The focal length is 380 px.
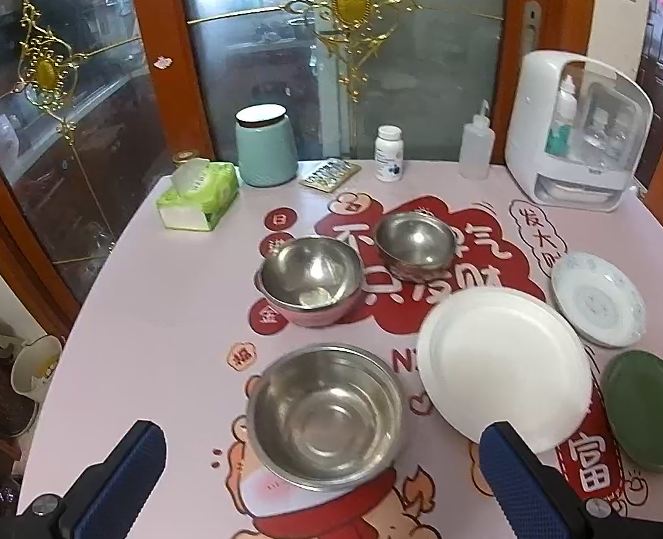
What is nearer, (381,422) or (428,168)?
(381,422)

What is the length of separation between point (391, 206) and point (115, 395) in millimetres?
519

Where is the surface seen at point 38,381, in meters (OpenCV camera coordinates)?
(-1.153, 0.401, 1.114)

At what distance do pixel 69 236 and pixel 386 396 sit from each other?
1083 millimetres

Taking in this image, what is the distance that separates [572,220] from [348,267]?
19.10 inches

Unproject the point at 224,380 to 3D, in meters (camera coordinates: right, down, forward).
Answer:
(-0.124, 0.126, 0.414)

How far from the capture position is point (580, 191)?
0.61 m

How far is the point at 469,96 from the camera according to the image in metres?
0.71

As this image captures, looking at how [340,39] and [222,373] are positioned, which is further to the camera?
[340,39]

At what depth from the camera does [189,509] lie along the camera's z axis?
0.992ft

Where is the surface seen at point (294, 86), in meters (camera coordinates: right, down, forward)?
(-0.070, -0.371, 0.698)

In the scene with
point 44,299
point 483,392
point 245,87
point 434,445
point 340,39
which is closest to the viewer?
point 434,445

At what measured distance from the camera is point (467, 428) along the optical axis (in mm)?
359

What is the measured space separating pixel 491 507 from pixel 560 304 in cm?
29.8

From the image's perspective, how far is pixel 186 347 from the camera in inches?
17.66

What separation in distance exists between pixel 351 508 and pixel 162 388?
0.848ft

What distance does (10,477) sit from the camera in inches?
33.04

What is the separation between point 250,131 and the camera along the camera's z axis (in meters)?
0.63

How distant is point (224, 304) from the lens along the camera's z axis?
0.50 m

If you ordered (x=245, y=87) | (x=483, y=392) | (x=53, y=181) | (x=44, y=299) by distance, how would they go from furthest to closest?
(x=44, y=299) > (x=53, y=181) > (x=245, y=87) > (x=483, y=392)

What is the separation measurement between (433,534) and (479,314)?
0.28 metres

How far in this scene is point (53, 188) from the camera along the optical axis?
0.84m

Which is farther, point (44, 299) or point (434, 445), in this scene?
point (44, 299)
